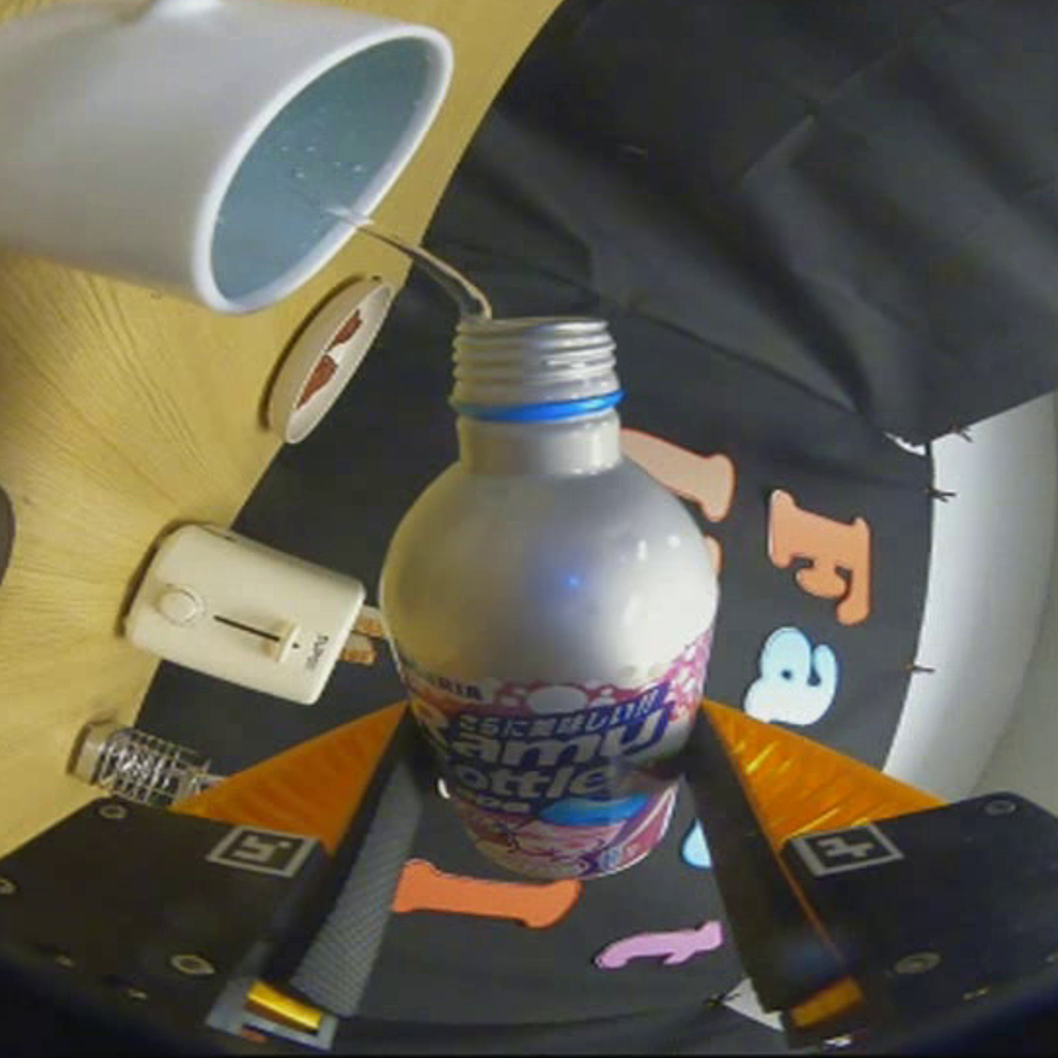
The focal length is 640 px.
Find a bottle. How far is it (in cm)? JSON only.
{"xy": [553, 592], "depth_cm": 9.8}
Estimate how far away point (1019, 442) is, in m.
1.505
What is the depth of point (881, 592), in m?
1.080
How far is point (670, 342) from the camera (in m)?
1.018
